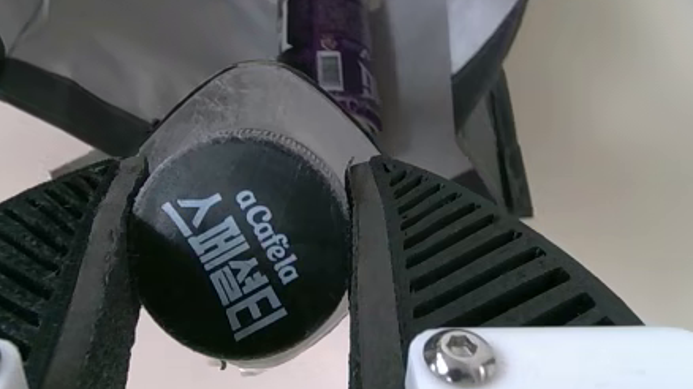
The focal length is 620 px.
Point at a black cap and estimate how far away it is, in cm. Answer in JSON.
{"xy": [239, 230], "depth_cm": 10.1}
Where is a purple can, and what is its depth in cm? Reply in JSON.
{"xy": [325, 13], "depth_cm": 35.2}
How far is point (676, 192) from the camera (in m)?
0.365
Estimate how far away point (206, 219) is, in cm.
10.2
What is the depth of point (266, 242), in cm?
10.1
